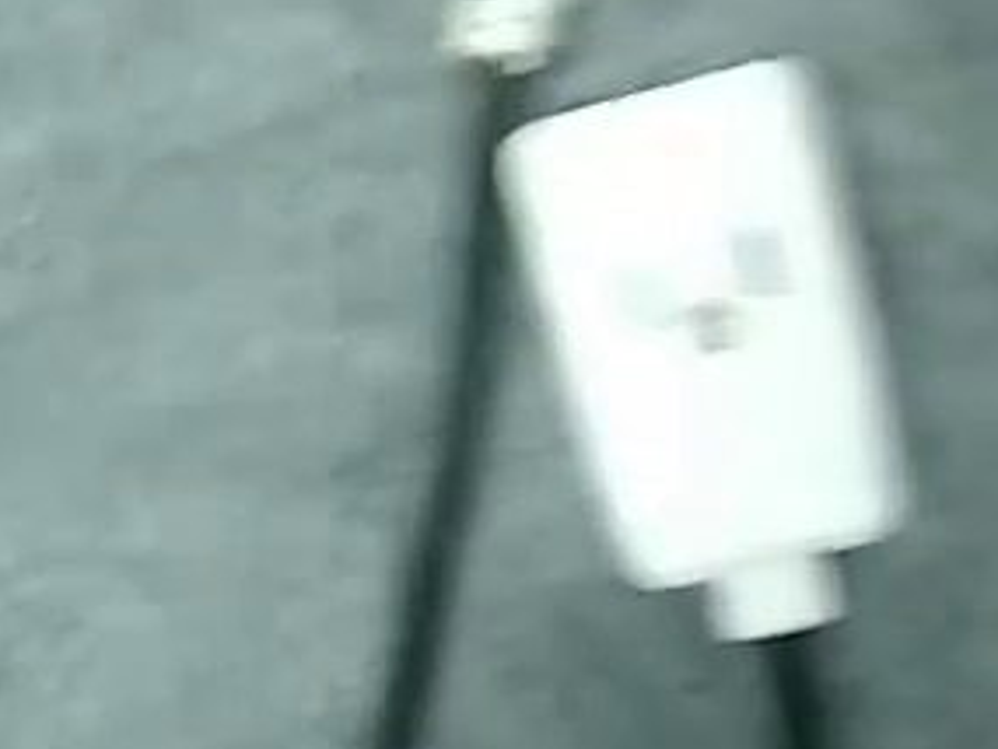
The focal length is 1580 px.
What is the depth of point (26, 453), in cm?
18.5
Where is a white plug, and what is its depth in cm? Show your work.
Location: (695, 257)
Endpoints: (648, 91), (793, 632)
Size in the image = sqrt((793 - 648)**2 + (632 - 91)**2) = 560 px
True size ~ 5.6 cm
Distance from the camera = focal length * true size / size in the image = 1580 * 5.6 / 560 = 15.8 cm
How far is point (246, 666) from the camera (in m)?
0.180
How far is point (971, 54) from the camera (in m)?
0.182
